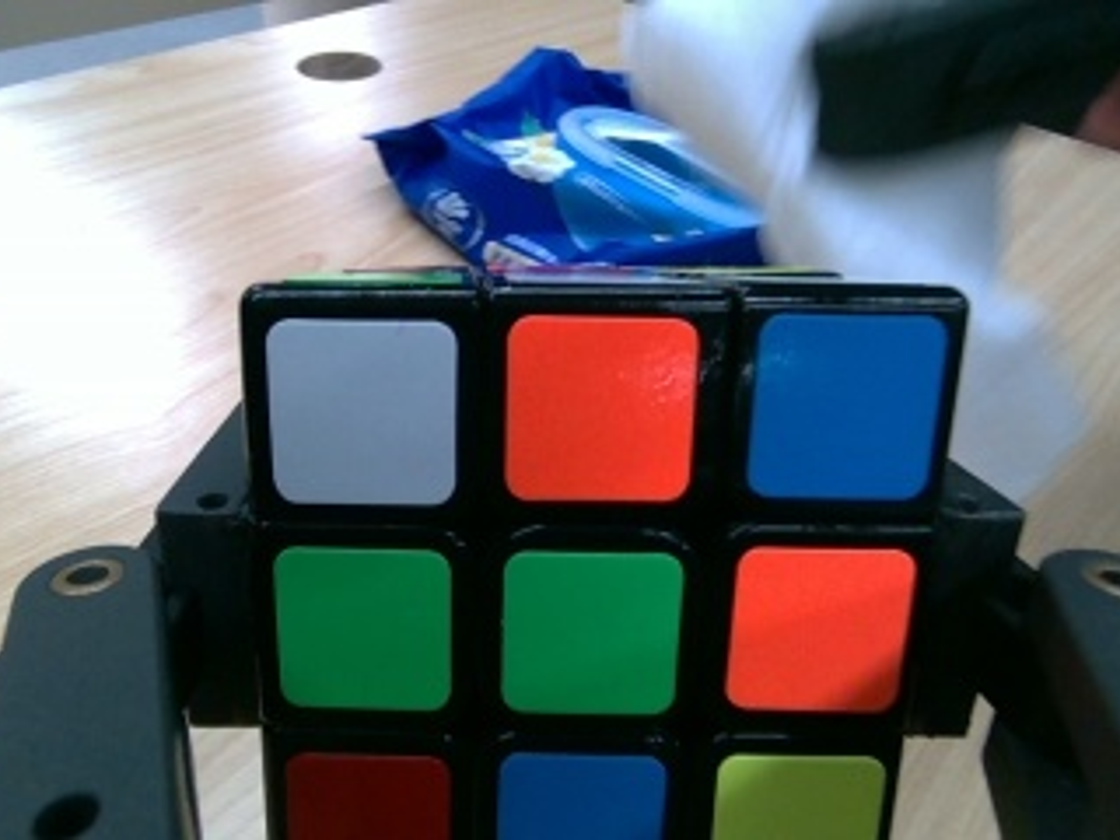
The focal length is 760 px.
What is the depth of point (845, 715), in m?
0.072
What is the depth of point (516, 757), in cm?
7.4
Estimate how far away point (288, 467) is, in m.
0.070
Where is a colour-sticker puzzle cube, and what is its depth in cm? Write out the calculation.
Location: (596, 579)
Endpoints: (250, 554), (932, 554)
Size in the image = 932 - 250 = 682 px
Actual size: about 6.3 cm
Distance from the camera = focal length * actual size / size in the image = 760 * 6.3 / 682 = 7.0 cm
